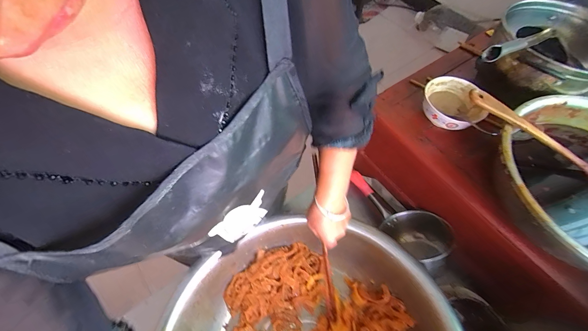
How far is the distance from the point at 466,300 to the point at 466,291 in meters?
0.020

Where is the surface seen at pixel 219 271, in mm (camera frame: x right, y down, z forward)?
(-161, 229, 568)

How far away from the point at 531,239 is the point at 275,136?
509 mm

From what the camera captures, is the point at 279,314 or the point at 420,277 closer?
the point at 420,277

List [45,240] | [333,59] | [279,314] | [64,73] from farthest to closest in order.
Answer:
[279,314] > [333,59] > [45,240] > [64,73]

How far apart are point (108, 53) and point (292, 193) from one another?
62.1 centimetres

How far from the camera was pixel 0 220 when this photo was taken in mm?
157

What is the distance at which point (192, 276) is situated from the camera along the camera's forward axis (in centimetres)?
51.3

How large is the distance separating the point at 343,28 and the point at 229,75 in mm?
202

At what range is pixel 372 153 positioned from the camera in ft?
2.424

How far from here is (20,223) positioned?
164 mm

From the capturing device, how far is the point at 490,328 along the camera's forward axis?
55.5 centimetres

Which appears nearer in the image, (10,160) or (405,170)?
(10,160)

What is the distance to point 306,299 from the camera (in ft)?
2.060

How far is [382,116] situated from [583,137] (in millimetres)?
405

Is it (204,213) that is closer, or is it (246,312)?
(204,213)

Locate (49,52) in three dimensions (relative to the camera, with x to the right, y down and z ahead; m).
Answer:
(-0.122, -0.056, 0.132)

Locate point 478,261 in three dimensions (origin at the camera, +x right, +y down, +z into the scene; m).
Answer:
(0.424, 0.221, 0.608)

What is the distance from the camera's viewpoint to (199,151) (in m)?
0.204

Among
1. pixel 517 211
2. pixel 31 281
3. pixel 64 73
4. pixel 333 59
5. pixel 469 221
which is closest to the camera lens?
pixel 64 73

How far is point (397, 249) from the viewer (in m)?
0.545

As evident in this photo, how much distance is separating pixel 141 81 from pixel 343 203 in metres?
0.393

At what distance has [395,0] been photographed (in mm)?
2253
